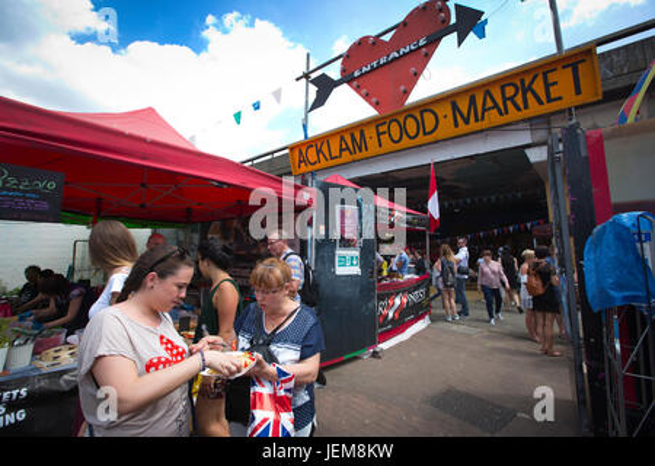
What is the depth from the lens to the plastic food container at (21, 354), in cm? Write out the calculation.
Edges: (32, 341), (8, 370)
True size across the view: about 25.4 cm
Size in the image = sqrt((32 - 8)^2 + (370 - 341)^2) = 38 px
Focal length: about 290 px
Distance from the camera = focal length * true size / size in the image = 290 * 25.4 / 38 = 193.8 cm
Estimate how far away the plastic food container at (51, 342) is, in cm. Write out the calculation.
Edges: (33, 346), (65, 332)
True size across the view: about 27.8 cm
Size in the image = sqrt((65 - 33)^2 + (346 - 332)^2) = 35 px
Distance from the camera = focal length * true size / size in the image = 290 * 27.8 / 35 = 230.3 cm
